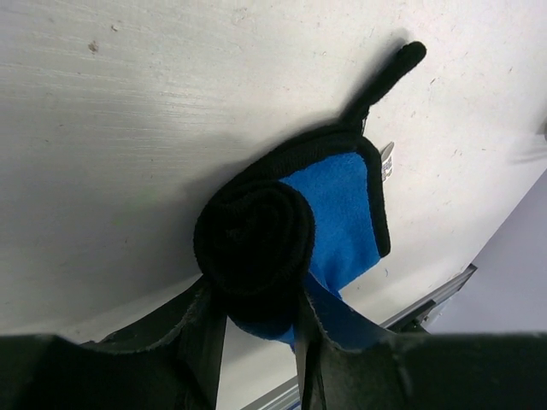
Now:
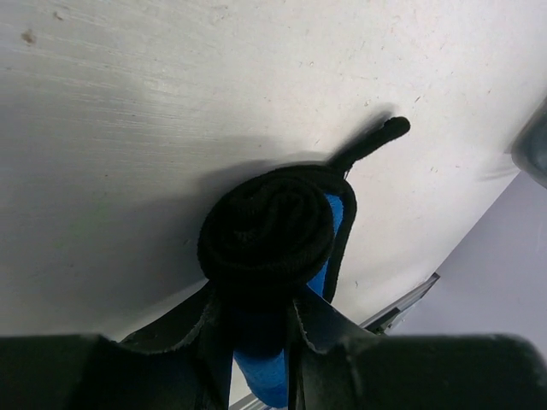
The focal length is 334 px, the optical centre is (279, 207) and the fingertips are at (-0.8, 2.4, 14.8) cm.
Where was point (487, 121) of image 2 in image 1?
[512, 101]
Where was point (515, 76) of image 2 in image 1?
[539, 52]
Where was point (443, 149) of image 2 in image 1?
[465, 131]
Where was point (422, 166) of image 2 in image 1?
[444, 149]
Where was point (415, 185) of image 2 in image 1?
[439, 169]
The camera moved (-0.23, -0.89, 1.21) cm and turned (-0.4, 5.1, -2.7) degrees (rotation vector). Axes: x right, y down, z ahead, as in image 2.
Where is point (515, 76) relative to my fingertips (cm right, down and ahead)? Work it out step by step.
Match in image 1: (539, 52)
Lens distortion: too large to triangulate
Depth ~ 24.7 cm
Right of the camera ~ 17.8 cm
Down from the camera ~ -9.9 cm
From the fingertips = (right, down, depth) - fingertips = (17.8, -9.9, 24.7) - (-0.8, 2.4, 14.8) = (18.6, -12.3, 9.9) cm
Between the fingers? no
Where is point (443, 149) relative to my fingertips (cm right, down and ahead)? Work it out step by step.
Match in image 1: (465, 131)
Lens distortion: small, but the shift is too small to rely on once the turn is undone
Depth ~ 24.3 cm
Right of the camera = (x - centre x) * depth / focal length = (443 - 279) * 24.3 / 334 = 11.9 cm
Down from the camera = (y - centre y) * depth / focal length = (149 - 207) * 24.3 / 334 = -4.2 cm
From the fingertips = (right, down, depth) - fingertips = (11.9, -4.2, 24.3) - (-0.8, 2.4, 14.8) = (12.7, -6.6, 9.5) cm
Between the fingers? no
